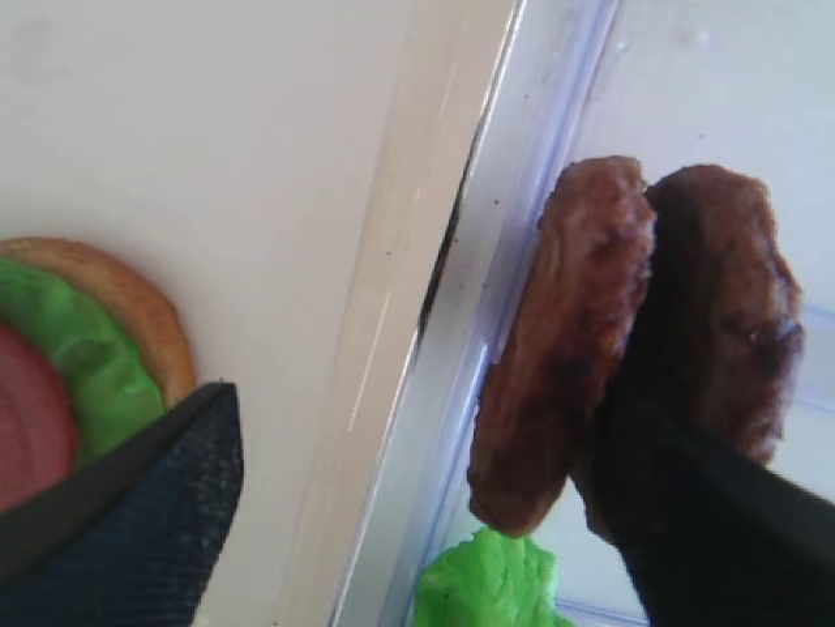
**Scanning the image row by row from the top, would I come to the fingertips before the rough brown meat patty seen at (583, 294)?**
Nope.

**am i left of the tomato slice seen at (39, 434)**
Nope.

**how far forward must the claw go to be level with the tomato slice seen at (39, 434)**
4.8cm.

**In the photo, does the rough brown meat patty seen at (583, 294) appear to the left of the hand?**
Nope.

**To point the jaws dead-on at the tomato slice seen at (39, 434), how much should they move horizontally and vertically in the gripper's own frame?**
10.5cm left, 3.4cm down.

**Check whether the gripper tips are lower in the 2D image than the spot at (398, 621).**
Nope.

